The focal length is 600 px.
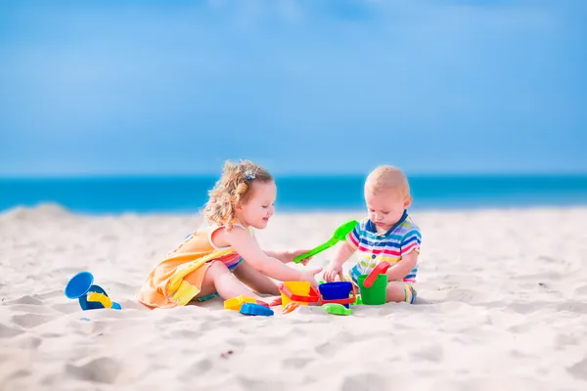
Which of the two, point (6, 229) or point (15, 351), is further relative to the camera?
point (6, 229)

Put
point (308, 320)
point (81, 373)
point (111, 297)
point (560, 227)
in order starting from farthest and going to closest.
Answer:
1. point (560, 227)
2. point (111, 297)
3. point (308, 320)
4. point (81, 373)

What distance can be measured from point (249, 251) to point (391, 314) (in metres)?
0.86

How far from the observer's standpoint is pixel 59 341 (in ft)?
8.19

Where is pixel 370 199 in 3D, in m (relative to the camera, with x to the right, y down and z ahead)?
(0.43, 0.02, 3.38)

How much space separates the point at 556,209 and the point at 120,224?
27.3 feet

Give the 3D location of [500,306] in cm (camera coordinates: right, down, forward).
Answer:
(117, 63, 339)

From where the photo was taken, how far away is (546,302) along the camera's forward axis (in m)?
3.47

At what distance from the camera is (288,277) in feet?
11.0

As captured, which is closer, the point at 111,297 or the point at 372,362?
the point at 372,362

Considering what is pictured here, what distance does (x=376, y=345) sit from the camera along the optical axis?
8.05 feet

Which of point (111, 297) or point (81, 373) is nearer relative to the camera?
point (81, 373)

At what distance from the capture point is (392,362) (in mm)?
2299

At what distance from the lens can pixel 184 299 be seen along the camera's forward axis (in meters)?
3.36

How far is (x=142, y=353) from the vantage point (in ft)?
7.77

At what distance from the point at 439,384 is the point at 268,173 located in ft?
5.84

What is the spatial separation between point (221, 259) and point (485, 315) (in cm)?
150

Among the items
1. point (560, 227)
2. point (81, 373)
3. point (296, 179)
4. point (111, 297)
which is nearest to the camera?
point (81, 373)

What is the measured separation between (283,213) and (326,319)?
10651mm

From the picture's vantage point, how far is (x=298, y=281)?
336 cm

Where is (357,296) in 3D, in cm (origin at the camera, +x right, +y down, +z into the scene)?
(37, 59, 348)

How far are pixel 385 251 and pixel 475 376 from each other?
53.1 inches

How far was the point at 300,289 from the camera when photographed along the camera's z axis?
10.5ft
